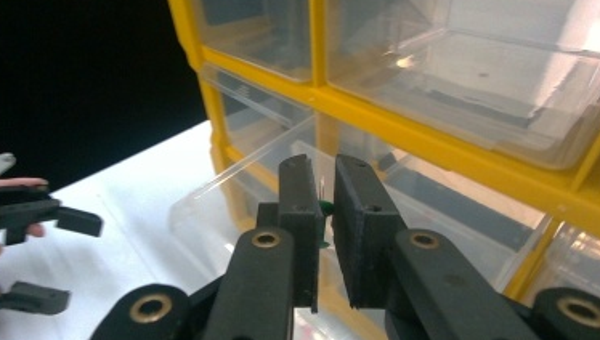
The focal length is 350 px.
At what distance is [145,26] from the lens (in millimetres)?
1026

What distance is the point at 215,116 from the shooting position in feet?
0.982

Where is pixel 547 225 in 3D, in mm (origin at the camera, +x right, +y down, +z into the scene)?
(89, 20, 127)

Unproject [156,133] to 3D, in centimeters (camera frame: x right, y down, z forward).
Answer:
(-50.1, -12.6, 119.8)

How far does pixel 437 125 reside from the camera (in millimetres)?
153

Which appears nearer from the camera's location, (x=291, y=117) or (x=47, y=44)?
(x=291, y=117)

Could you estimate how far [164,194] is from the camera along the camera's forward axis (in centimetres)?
45.3

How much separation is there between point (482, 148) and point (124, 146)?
3.980 feet

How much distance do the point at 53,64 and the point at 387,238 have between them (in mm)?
1154

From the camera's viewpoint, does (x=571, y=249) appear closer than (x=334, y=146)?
Yes

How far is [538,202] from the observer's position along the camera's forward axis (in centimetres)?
12.4

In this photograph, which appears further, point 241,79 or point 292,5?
point 241,79

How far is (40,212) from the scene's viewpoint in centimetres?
31.3

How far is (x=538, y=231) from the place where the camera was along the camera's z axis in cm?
13.1

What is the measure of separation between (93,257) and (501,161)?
40.6 cm

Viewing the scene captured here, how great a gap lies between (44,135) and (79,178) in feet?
0.585

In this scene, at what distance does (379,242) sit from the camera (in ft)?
0.254

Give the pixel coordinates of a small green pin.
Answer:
(323, 209)
